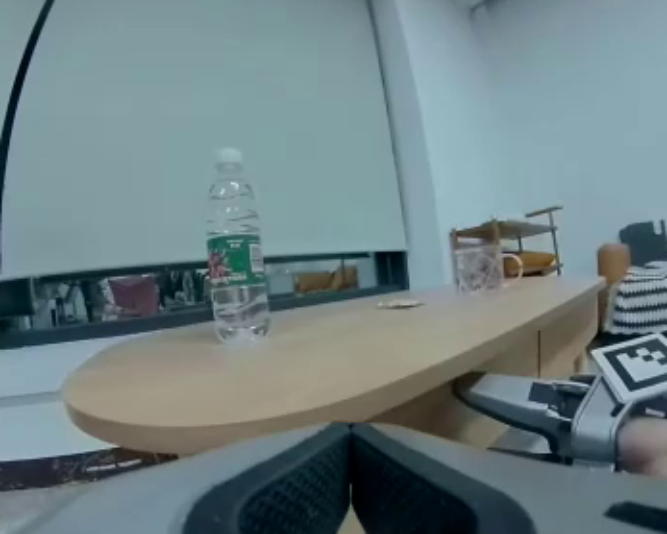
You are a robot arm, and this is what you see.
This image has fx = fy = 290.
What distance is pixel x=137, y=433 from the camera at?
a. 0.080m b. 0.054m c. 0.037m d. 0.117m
d
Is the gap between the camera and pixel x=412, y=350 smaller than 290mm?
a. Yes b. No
a
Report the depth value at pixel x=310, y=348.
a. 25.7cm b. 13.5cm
a
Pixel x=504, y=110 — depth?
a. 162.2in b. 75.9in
b
